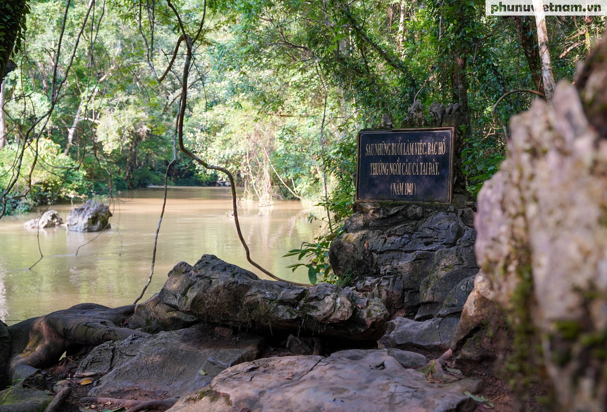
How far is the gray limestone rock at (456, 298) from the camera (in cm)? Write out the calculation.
Edge pixels: (474, 275), (437, 316)
Physical size ≈ 43.8 cm
Size in the image = √((474 − 437)² + (316 − 275)²) = 55 px
Focal length ≈ 490 px
Distance from the camera = focal length × physical size ÷ size in the image = 490 × 43.8 ÷ 55 = 390.2 cm
